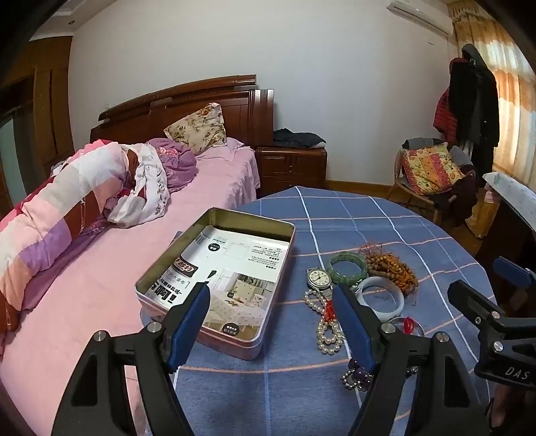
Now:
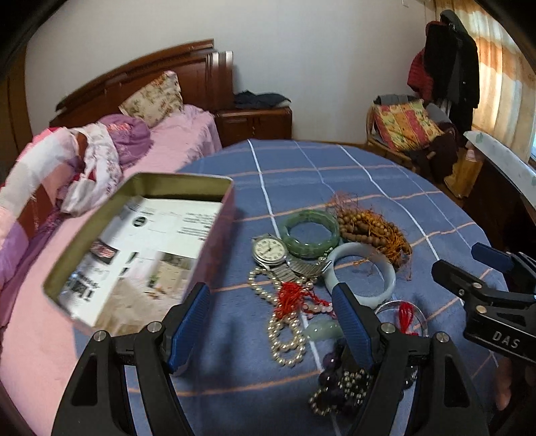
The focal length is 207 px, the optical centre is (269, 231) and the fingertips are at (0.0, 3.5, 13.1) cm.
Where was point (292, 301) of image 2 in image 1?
[334, 312]
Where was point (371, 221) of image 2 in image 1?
[389, 262]
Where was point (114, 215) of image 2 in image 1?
[192, 239]
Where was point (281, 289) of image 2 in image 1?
[327, 305]
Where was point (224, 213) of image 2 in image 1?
[289, 250]
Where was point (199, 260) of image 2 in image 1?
[277, 284]
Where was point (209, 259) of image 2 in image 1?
[281, 281]
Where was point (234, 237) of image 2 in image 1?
[292, 268]
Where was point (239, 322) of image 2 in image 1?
[296, 324]
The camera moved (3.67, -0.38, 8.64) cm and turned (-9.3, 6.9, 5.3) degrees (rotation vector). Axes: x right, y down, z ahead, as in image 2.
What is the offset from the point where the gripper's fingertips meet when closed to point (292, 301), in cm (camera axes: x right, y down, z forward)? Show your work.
In image 1: (334, 312)
Lens distortion: too large to triangulate
Estimated depth ≈ 15.5 cm
Right of the camera ≈ 1.7 cm
Down from the camera ≈ 5.5 cm
From the fingertips = (right, down, depth) − fingertips = (1.7, 5.5, 15.5) − (0.0, 3.5, 13.1) = (1.7, 2.0, 2.4) cm
Is that point where the fingertips would close? no
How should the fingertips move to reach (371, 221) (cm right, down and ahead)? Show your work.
In image 1: (389, 262)
Lens distortion: too large to triangulate
Estimated depth ≈ 20.3 cm
Right of the camera ≈ 10.8 cm
Down from the camera ≈ -1.1 cm
From the fingertips = (right, down, depth) − fingertips = (10.8, -1.1, 20.3) − (0.0, 3.5, 13.1) = (10.8, -4.6, 7.2) cm
Is that point where the fingertips would close? no
